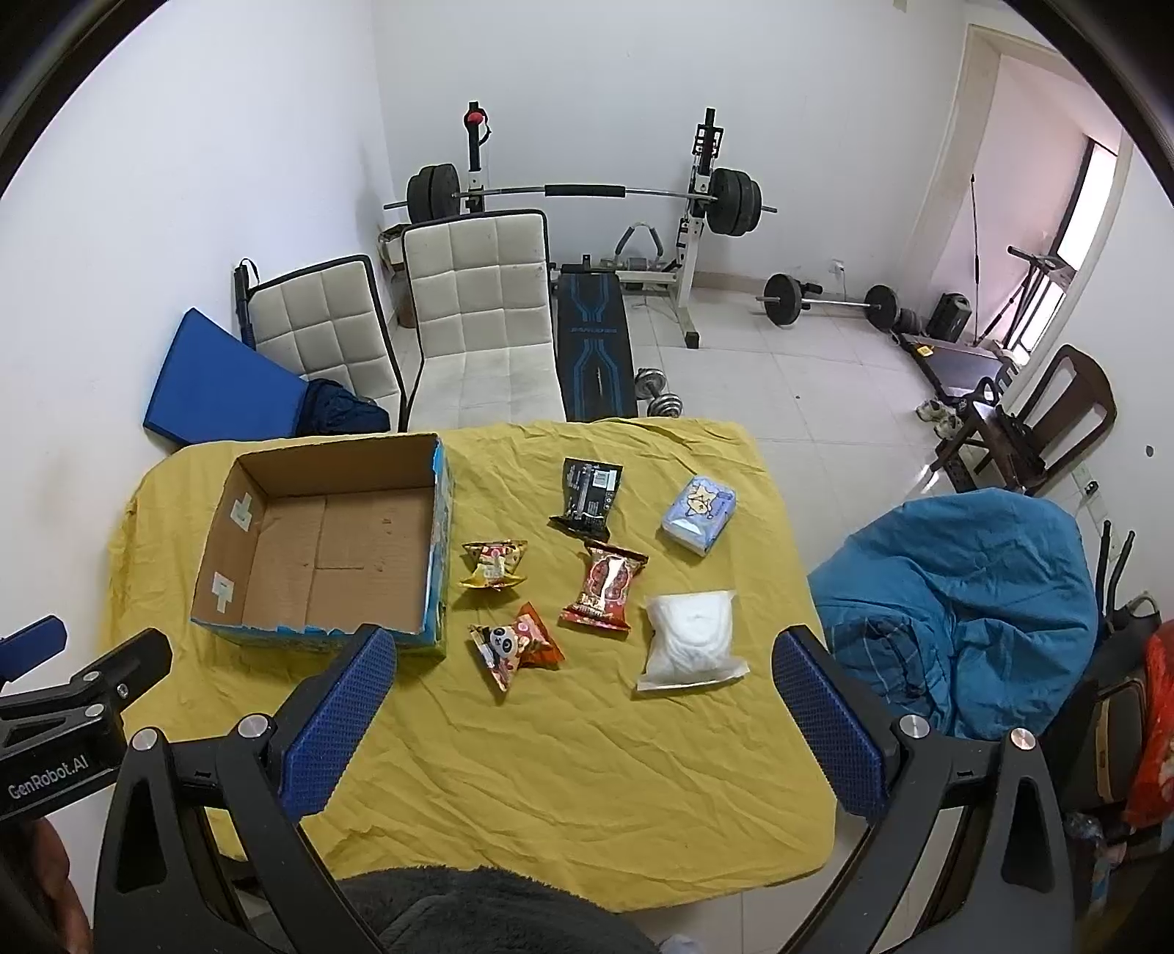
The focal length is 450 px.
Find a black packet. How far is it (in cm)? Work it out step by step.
Location: (589, 496)
Edge pixels: (563, 492), (613, 503)
Span in pixels = √((613 − 563)² + (503 − 492)²) = 51 px
Real span ≈ 6.9 cm
Distance from the camera = focal length × real span / span in pixels = 450 × 6.9 / 51 = 60.9 cm
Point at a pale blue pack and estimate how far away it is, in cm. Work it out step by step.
Location: (699, 512)
Edge pixels: (676, 498), (723, 527)
Span in pixels = √((723 − 676)² + (527 − 498)²) = 55 px
Real span ≈ 7.4 cm
Distance from the camera = focal length × real span / span in pixels = 450 × 7.4 / 55 = 60.5 cm
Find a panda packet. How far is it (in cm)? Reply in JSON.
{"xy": [514, 646], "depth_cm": 46.3}
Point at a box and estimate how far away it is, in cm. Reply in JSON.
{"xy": [323, 544], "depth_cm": 56.1}
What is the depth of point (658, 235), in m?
2.00
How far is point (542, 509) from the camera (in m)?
0.61
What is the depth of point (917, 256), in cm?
193.7
